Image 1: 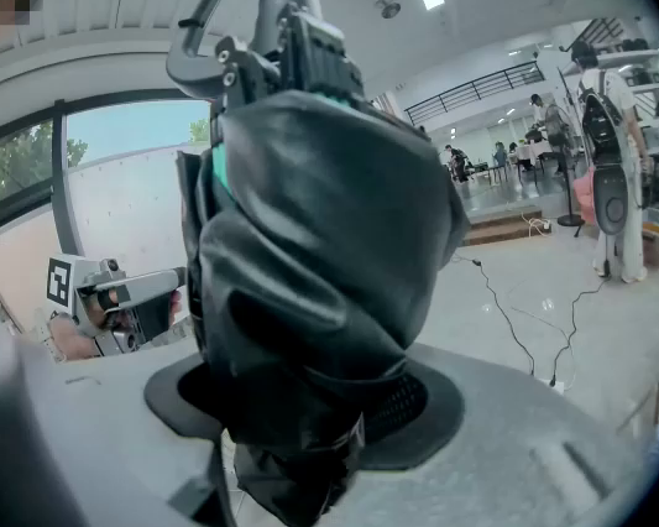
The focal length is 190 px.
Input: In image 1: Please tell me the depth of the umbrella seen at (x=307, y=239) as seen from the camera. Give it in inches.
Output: 2.5 in
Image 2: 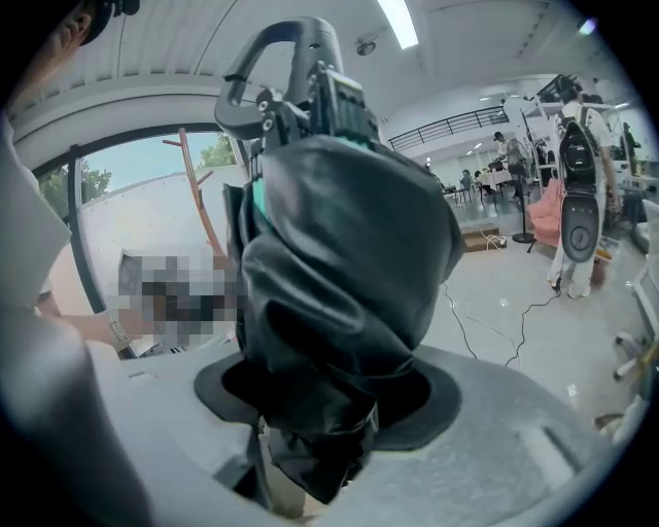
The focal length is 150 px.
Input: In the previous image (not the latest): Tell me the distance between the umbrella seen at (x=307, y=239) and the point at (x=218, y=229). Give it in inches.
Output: 1.3 in
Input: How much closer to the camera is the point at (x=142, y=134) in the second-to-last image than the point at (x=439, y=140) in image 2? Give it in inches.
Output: 108.3 in
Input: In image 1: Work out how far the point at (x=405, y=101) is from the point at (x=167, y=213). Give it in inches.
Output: 247.8 in
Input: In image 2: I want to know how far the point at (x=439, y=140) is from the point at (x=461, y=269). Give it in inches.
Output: 192.5 in
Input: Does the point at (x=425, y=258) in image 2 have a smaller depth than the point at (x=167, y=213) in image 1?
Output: yes
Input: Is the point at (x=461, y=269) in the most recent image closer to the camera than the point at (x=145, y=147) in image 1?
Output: no
